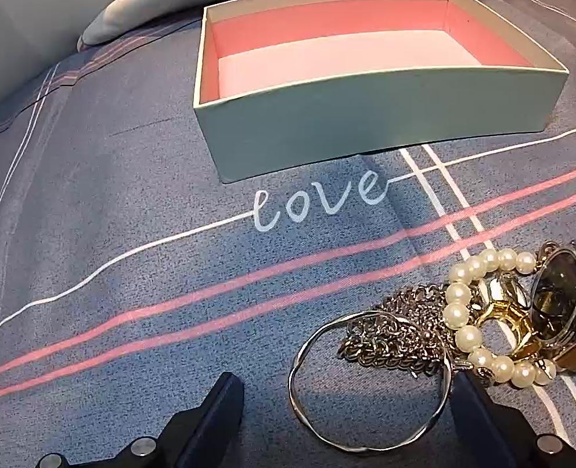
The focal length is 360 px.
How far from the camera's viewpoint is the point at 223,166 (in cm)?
16.8

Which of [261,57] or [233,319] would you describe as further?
[261,57]

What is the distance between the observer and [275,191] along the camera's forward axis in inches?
6.56

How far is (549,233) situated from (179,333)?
0.17 m

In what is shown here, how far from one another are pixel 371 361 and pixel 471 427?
42 mm

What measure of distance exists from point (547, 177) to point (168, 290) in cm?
19.6

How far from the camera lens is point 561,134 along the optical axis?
170mm

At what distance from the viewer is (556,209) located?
140mm

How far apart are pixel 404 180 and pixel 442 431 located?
115mm

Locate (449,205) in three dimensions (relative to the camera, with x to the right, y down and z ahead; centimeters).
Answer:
(7.4, -1.5, 15.3)

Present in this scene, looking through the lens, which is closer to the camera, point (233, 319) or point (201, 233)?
point (233, 319)

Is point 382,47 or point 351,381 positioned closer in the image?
point 351,381

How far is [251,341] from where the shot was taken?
0.13m

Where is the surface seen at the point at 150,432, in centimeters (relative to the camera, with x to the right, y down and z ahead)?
(-5.3, 6.9, 10.9)

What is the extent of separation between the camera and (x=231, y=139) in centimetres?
15.6

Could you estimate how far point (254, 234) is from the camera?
15.3 centimetres

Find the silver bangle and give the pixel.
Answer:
(370,385)

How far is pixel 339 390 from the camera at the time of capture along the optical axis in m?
0.11
